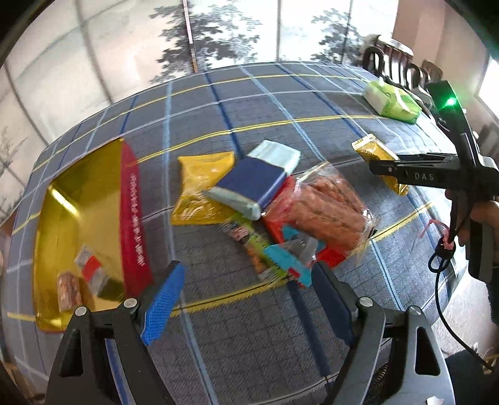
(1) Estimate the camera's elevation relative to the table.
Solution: ~0.176 m
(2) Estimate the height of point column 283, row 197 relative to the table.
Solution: ~0.021 m
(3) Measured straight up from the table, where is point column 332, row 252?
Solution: ~0.020 m
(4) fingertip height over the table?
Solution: ~0.045 m
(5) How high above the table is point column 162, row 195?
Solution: ~0.000 m
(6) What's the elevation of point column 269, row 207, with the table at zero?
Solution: ~0.018 m
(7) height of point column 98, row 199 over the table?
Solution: ~0.000 m
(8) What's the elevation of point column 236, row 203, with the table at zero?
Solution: ~0.030 m
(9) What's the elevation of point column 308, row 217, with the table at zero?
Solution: ~0.029 m
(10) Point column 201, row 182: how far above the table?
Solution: ~0.017 m
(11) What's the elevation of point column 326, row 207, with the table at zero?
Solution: ~0.034 m
